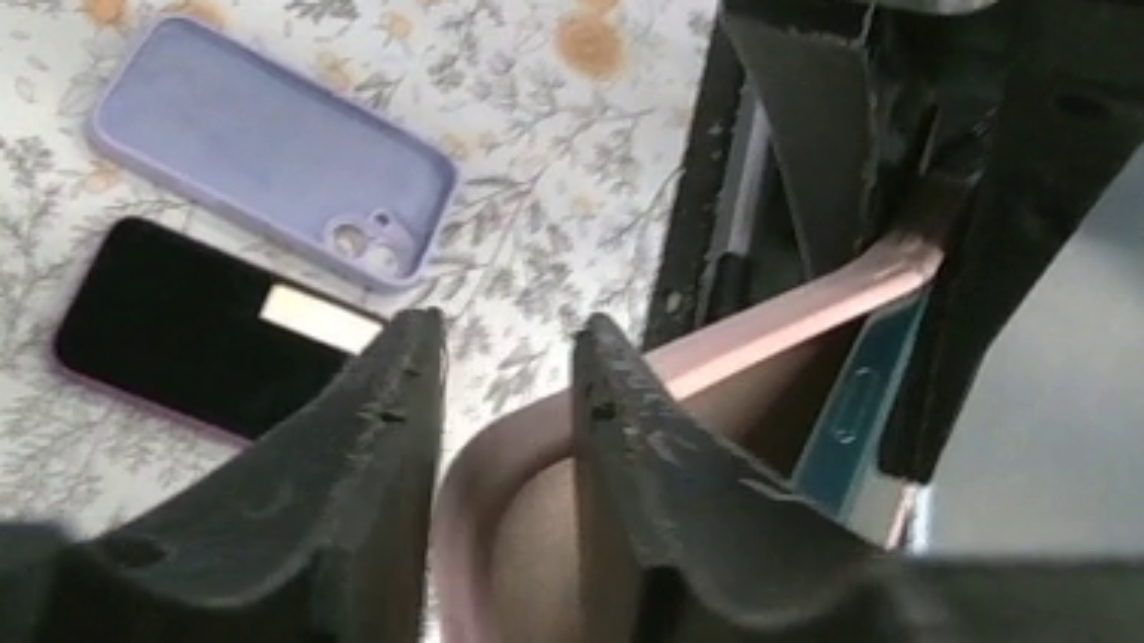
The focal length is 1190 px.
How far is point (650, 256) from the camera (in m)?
0.571
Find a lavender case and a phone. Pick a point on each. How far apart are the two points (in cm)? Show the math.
Lavender case: at (213, 119), depth: about 50.6 cm
Phone: at (171, 323), depth: about 45.5 cm
Difference in the image plane: about 8.1 cm
Depth difference = 50.6 - 45.5 = 5.1 cm
Distance = sqrt(difference in the image plane^2 + depth difference^2) = sqrt(8.1^2 + 5.1^2) = 9.6 cm
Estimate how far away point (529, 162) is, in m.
0.568
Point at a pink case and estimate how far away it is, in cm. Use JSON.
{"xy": [793, 344], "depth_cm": 17.8}
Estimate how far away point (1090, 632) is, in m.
0.038
